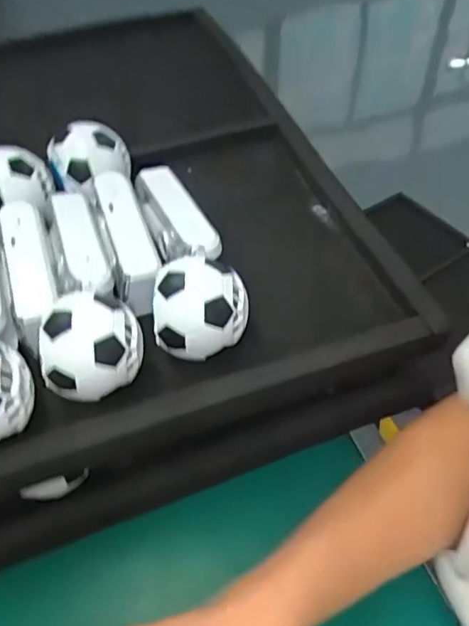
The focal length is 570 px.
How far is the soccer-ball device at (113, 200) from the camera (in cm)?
40.6
